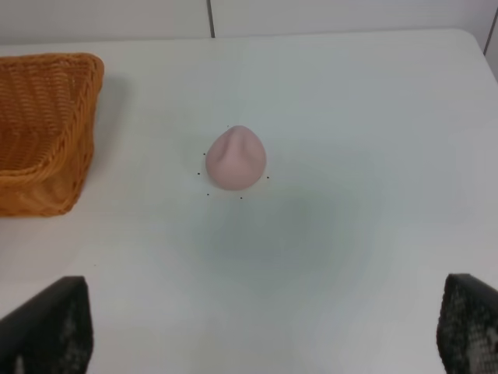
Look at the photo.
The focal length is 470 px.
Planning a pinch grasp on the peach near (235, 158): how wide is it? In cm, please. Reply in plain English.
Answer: Measured across, the peach near (235, 158) comes to 6.8 centimeters.
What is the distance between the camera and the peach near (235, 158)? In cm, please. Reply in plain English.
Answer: Seen from the camera, the peach near (235, 158) lies at a depth of 48.2 centimeters.
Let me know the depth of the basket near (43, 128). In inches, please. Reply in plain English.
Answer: The basket near (43, 128) sits 22.0 inches from the camera.
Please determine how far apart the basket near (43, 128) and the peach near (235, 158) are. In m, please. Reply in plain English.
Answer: The Euclidean distance from the basket near (43, 128) to the peach near (235, 158) measures 0.242 meters.
